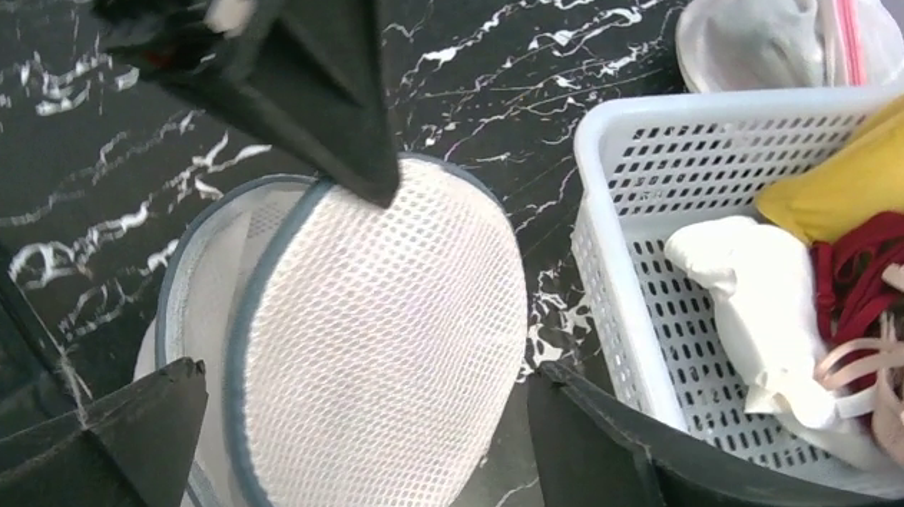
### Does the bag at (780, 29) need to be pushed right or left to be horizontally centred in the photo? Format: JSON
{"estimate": "left"}

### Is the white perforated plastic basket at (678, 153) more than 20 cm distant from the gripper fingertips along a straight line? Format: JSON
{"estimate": true}

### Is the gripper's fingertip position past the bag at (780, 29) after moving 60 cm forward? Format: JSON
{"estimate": true}

